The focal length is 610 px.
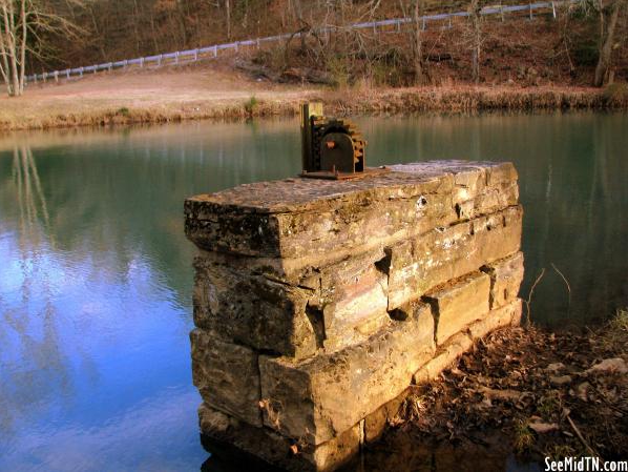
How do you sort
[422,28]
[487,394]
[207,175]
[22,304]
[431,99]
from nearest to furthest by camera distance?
1. [487,394]
2. [22,304]
3. [207,175]
4. [431,99]
5. [422,28]

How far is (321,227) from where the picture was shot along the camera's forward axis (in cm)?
311

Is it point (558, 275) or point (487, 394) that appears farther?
point (558, 275)

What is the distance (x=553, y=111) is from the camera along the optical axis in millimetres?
23230

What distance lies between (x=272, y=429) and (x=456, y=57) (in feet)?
119

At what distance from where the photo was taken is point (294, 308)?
2950mm

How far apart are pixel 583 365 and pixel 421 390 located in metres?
1.17

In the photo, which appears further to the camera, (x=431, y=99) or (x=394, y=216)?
(x=431, y=99)

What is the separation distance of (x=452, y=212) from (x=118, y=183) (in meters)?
10.0

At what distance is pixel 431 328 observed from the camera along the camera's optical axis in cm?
389

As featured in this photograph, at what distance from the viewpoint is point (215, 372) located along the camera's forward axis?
3.36 meters

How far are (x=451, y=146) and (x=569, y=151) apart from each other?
8.65 ft

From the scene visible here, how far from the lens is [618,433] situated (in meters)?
3.24

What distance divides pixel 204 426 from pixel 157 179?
9.96m

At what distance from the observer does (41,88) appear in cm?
4034

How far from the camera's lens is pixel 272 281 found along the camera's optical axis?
2988 mm

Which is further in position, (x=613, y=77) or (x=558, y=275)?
(x=613, y=77)

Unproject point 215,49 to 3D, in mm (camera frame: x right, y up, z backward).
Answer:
(-6961, 13176, -43301)

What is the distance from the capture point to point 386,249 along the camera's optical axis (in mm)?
3525

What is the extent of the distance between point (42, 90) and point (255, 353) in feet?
131

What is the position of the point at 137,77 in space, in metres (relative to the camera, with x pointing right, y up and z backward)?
(-11.73, 10.51, -40.49)

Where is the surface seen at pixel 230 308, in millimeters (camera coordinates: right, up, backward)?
(-439, -381, -3211)

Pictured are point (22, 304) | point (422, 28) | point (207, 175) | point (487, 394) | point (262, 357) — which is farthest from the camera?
point (422, 28)
